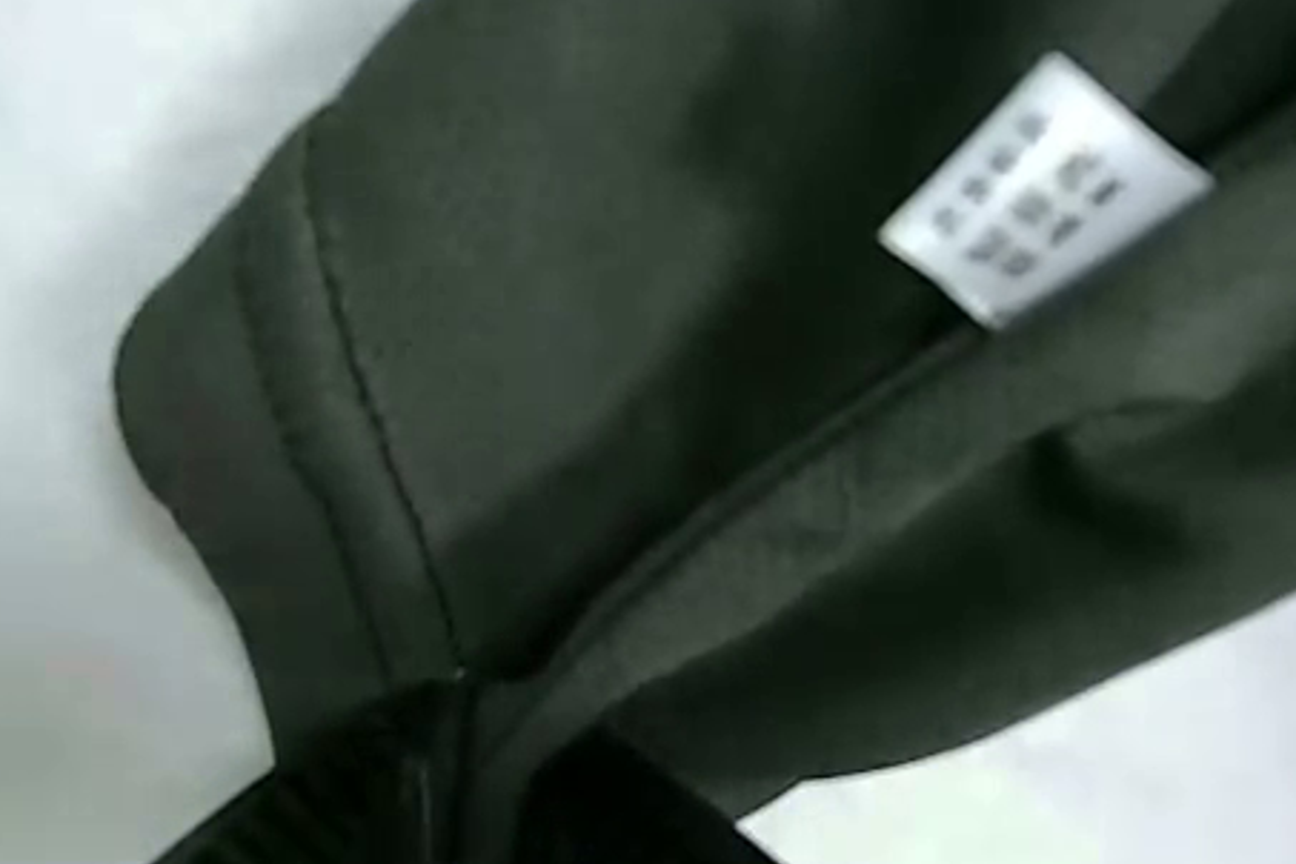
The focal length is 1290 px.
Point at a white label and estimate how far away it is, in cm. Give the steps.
Location: (1039, 181)
Endpoints: (970, 137), (1102, 264)
Apparent size = sqrt((1102 - 970)**2 + (264 - 137)**2) = 183 px
True size ~ 1.5 cm
Distance from the camera = focal length * true size / apparent size = 1290 * 1.5 / 183 = 10.6 cm
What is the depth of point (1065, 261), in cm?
10.4
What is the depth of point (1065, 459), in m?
0.11
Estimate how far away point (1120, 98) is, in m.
0.10
